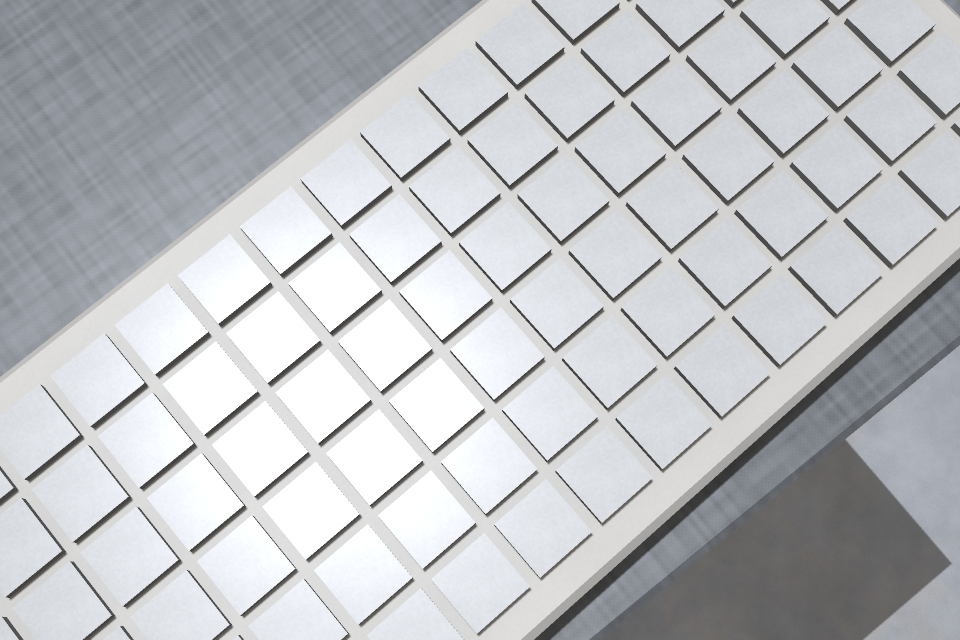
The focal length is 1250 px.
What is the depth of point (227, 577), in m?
0.285
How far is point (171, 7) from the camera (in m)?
0.339
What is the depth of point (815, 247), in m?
0.304
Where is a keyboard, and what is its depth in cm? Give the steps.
Position in the image: (483, 324)
Edges: (322, 126), (645, 539)
Size in the image = √((645 - 322)² + (539 - 126)²) = 524 px
Real size ≈ 12.9 cm
Depth = focal length · real size / size in the image = 1250 · 12.9 / 524 = 30.8 cm
